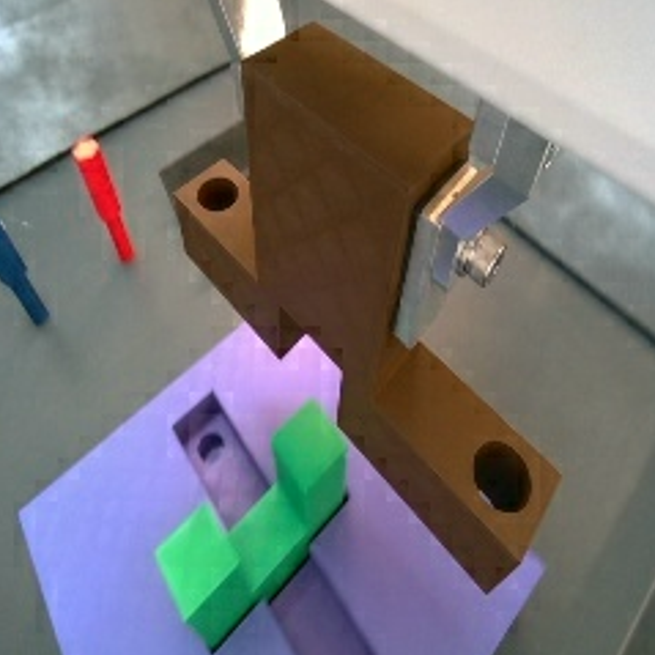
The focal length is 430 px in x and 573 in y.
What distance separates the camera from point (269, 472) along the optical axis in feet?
0.911

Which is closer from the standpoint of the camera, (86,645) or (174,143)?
(86,645)

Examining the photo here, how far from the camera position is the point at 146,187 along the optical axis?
0.493 m

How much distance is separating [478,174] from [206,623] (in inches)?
7.74

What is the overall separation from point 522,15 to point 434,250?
0.175ft

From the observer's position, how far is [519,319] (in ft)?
1.319

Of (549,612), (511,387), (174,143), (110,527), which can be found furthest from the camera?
(174,143)

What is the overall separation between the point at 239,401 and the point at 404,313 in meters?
0.196

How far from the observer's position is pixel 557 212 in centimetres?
43.1

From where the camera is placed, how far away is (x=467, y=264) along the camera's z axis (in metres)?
0.108

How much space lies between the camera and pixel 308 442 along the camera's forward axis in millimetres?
230

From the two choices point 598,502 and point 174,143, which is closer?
point 598,502

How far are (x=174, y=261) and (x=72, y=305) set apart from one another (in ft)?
0.336

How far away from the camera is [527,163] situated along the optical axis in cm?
9.3

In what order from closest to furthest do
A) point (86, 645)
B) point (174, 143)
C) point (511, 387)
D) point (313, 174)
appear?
point (313, 174)
point (86, 645)
point (511, 387)
point (174, 143)

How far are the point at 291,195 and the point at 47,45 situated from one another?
21.35 inches

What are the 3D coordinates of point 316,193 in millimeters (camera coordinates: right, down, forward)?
(-3, -30, 128)

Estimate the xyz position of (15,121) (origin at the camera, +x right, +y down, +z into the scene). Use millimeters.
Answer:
(-370, -183, 491)

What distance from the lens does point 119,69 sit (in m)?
0.542

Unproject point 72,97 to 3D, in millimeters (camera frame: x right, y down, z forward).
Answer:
(-317, -215, 518)

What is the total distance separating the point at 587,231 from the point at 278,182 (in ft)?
1.262

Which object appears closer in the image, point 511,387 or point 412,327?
point 412,327

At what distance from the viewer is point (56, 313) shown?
40.8cm
